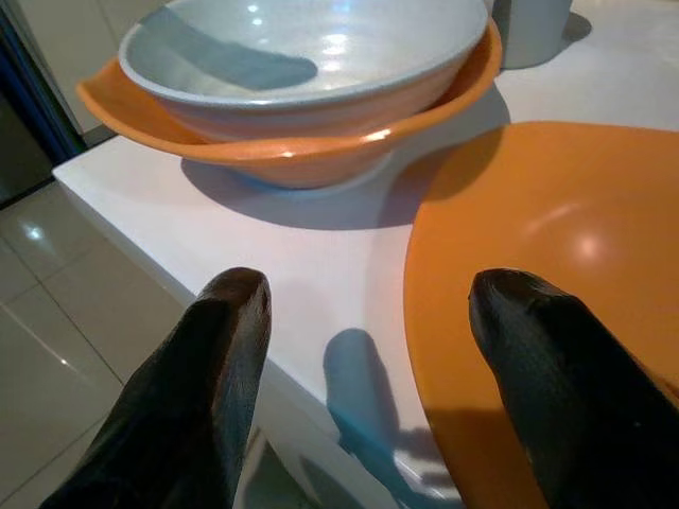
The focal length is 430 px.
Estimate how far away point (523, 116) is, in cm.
25.0
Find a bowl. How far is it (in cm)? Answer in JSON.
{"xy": [256, 69], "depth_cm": 24.9}
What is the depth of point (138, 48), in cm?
20.2
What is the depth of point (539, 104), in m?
0.257
